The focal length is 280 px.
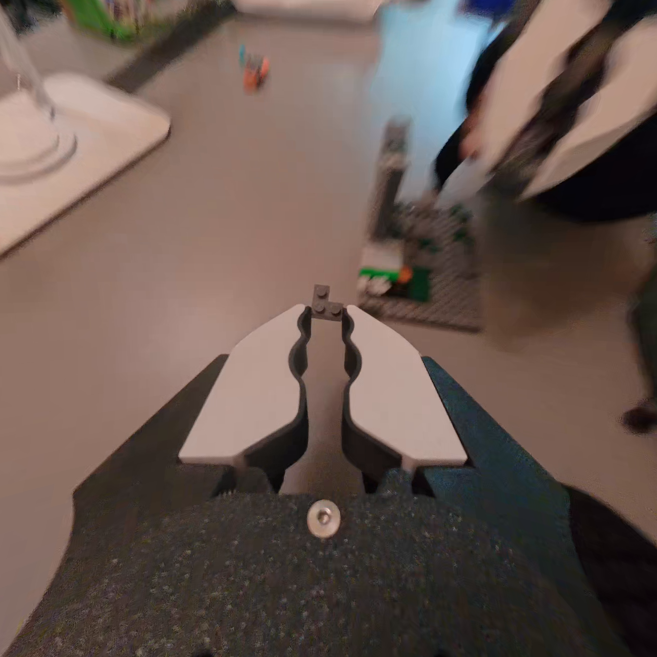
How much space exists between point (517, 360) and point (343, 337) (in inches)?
6.19

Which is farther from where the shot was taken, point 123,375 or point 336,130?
point 336,130

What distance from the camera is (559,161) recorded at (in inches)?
5.05

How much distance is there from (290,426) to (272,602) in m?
0.03

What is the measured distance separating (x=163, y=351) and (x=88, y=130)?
0.858 ft

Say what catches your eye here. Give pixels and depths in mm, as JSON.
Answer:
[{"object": "light blue booklet", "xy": [416, 89], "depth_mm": 355}, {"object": "small dark grey L-shaped plate", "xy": [325, 300], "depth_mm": 139}, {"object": "grey desk", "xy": [213, 231], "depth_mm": 237}, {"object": "small orange model", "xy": [255, 73], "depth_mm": 318}, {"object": "build", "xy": [419, 256], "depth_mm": 235}]

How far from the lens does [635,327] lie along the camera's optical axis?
22.3 cm

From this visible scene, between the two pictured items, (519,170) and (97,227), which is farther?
(97,227)

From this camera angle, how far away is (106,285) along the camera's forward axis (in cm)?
20.9

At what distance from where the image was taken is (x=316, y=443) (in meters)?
0.17

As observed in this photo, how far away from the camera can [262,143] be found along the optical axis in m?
0.29

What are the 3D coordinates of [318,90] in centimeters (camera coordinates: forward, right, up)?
(33.8, -1.2, 29.2)

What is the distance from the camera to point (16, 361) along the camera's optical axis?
7.11 inches

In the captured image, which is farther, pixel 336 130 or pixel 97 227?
pixel 336 130

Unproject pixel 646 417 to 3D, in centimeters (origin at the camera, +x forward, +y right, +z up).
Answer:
(18.9, 21.8, -6.1)

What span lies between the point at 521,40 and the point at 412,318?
15.5cm

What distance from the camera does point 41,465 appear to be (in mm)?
157

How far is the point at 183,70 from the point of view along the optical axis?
339 millimetres
